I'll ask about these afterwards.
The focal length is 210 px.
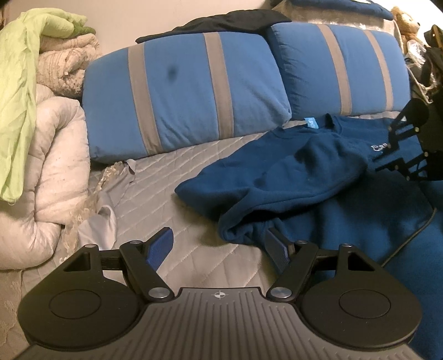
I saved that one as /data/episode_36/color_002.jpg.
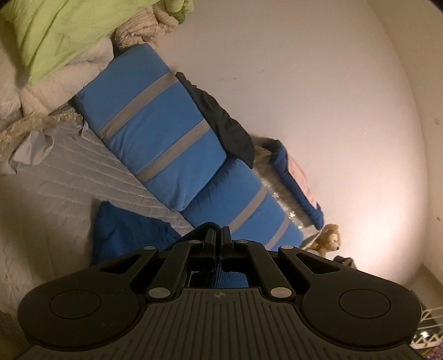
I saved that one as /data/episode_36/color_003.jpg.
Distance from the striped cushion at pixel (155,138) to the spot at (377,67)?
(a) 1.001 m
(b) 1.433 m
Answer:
(b) 1.433 m
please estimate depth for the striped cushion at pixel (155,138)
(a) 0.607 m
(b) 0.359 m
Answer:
(a) 0.607 m
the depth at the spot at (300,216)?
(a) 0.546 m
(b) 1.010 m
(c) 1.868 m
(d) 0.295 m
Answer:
(b) 1.010 m
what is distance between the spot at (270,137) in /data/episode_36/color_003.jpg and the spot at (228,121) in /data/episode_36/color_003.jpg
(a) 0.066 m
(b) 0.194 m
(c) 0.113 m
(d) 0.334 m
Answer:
(d) 0.334 m
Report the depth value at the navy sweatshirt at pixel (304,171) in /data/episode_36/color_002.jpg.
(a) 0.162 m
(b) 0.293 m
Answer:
(b) 0.293 m
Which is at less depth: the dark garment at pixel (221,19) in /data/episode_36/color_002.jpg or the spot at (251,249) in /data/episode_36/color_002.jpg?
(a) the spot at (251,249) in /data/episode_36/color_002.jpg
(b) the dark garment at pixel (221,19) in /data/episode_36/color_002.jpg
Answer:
(a) the spot at (251,249) in /data/episode_36/color_002.jpg
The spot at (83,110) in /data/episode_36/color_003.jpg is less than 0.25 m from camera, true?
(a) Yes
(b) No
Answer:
(b) No
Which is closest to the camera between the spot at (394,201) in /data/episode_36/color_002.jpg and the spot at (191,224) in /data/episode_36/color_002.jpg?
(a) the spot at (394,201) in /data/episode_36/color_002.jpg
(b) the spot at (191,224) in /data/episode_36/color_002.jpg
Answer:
(a) the spot at (394,201) in /data/episode_36/color_002.jpg
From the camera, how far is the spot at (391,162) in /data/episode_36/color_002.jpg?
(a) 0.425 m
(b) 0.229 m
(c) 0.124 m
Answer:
(b) 0.229 m
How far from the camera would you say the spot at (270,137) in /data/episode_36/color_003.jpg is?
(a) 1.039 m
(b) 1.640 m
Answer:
(a) 1.039 m
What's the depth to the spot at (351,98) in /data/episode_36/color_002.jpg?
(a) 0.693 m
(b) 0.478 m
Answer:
(b) 0.478 m
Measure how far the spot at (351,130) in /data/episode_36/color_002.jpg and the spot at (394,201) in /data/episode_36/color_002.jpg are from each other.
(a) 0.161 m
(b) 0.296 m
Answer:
(b) 0.296 m
